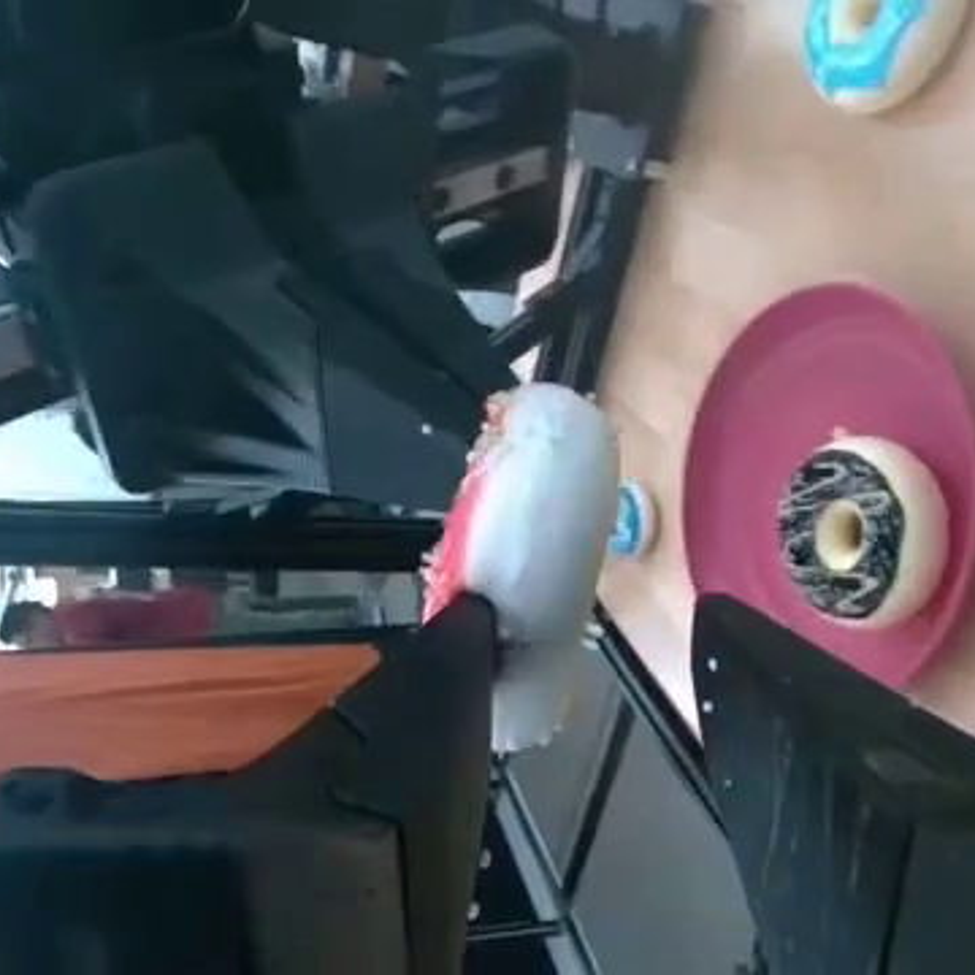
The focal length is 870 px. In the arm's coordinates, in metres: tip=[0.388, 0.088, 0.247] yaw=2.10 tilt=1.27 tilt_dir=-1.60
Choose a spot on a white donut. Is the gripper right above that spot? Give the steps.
White donut: at (859, 82)
Going straight down, the gripper lands at: (613, 629)
Gap right in the image ≈ -0.182 m, after correcting for the viewing angle (in raw pixels, the point is right of the landing spot)
Gap up in the image ≈ 0.245 m
Image right, in the arm's axes = (cos(yaw), sin(yaw)) = (cos(2.10), sin(2.10)) = (-0.505, 0.863)
Image up, in the arm's axes = (-sin(yaw), cos(yaw)) = (-0.863, -0.505)
Move = gap right × image right + gap up × image up = -0.182 × (-0.505, 0.863) + 0.245 × (-0.863, -0.505) = (-0.120, -0.281) m
Target = tip + move = (0.388, 0.088) + (-0.120, -0.281) = (0.268, -0.193) m
Length of the move = √((-0.120)² + (-0.281)²) = 0.306 m
Lined up (within 0.02 m)? 0.306 ≥ 0.02, so no
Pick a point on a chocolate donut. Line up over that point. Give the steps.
Chocolate donut: at (859, 505)
Going straight down, the gripper lands at: (613, 629)
Gap right in the image ≈ -0.198 m, after correcting for the viewing angle (in raw pixels, the point is right of the landing spot)
Gap up in the image ≈ 0.054 m
Image right, in the arm's axes = (cos(yaw), sin(yaw)) = (cos(2.10), sin(2.10)) = (-0.505, 0.863)
Image up, in the arm's axes = (-sin(yaw), cos(yaw)) = (-0.863, -0.505)
Move = gap right × image right + gap up × image up = -0.198 × (-0.505, 0.863) + 0.054 × (-0.863, -0.505) = (0.053, -0.198) m
Target = tip + move = (0.388, 0.088) + (0.053, -0.198) = (0.441, -0.110) m
Length of the move = √(0.053² + (-0.198)²) = 0.205 m
Lined up to begin with (within 0.02 m)? 0.205 ≥ 0.02, so no
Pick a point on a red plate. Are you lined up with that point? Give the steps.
Red plate: at (835, 366)
Going straight down, the gripper lands at: (613, 629)
Gap right in the image ≈ -0.232 m, after correcting for the viewing angle (in raw pixels, the point is right of the landing spot)
Gap up in the image ≈ 0.128 m
Image right, in the arm's axes = (cos(yaw), sin(yaw)) = (cos(2.10), sin(2.10)) = (-0.505, 0.863)
Image up, in the arm's axes = (-sin(yaw), cos(yaw)) = (-0.863, -0.505)
Move = gap right × image right + gap up × image up = -0.232 × (-0.505, 0.863) + 0.128 × (-0.863, -0.505) = (0.007, -0.265) m
Target = tip + move = (0.388, 0.088) + (0.007, -0.265) = (0.395, -0.177) m
Length of the move = √(0.007² + (-0.265)²) = 0.265 m
Lined up (within 0.02 m)? 0.265 ≥ 0.02, so no
